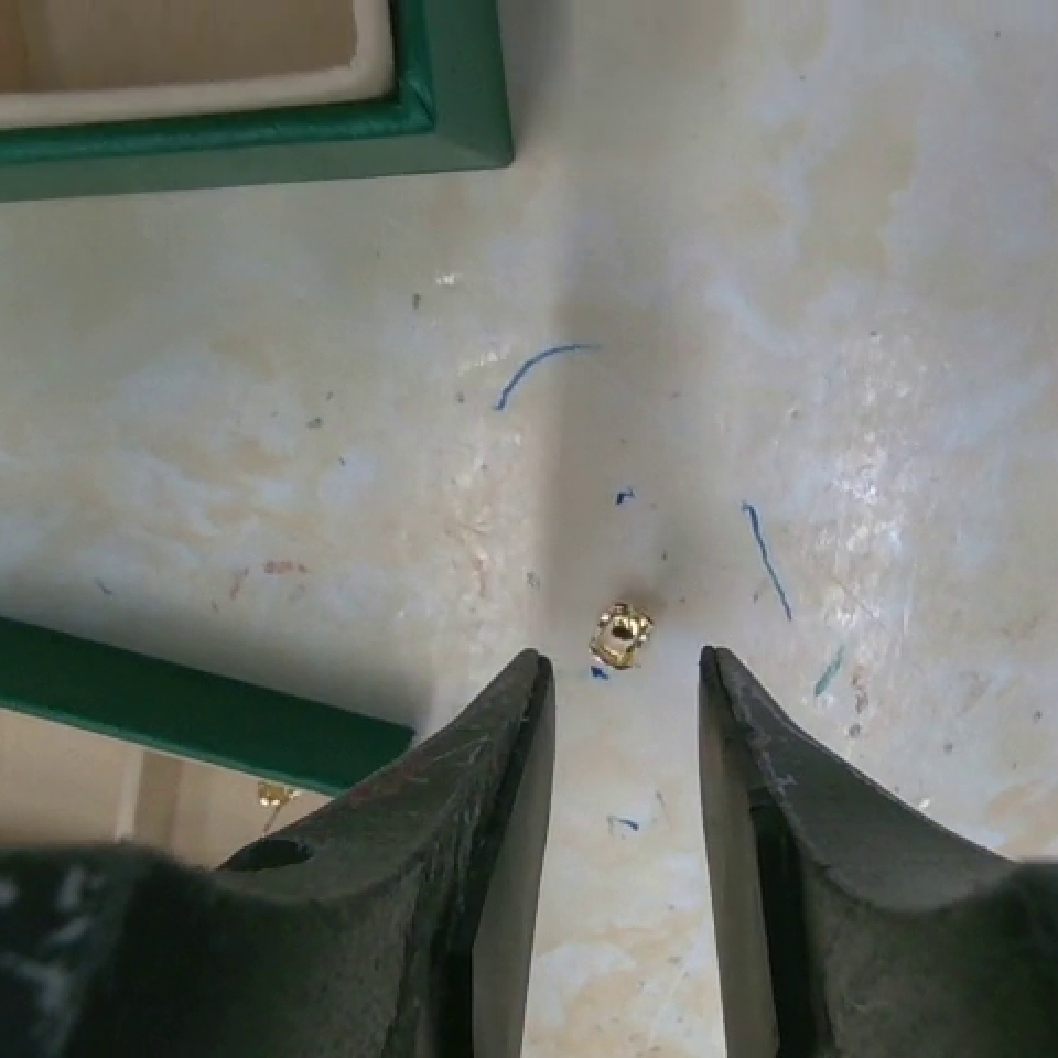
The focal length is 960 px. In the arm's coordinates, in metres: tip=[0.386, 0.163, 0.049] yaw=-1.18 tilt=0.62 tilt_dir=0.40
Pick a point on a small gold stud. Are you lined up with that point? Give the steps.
Small gold stud: pixel (620, 638)
Where the gripper would land if lowered vertically: (629, 602)
Gap right in the image ≈ -0.002 m
Gap up in the image ≈ -0.007 m
Image right, in the arm's axes = (cos(yaw), sin(yaw)) = (cos(-1.18), sin(-1.18)) = (0.381, -0.925)
Image up, in the arm's axes = (-sin(yaw), cos(yaw)) = (0.925, 0.381)
Move = gap right × image right + gap up × image up = -0.002 × (0.381, -0.925) + (-0.007) × (0.925, 0.381) = (-0.007, -0.001) m
Goal = tip + move = (0.386, 0.163) + (-0.007, -0.001) = (0.379, 0.162) m
Distance to move = √((-0.007)² + (-0.001)²) = 0.007 m
Lined up (within 0.02 m)? 0.007 < 0.02, so yes
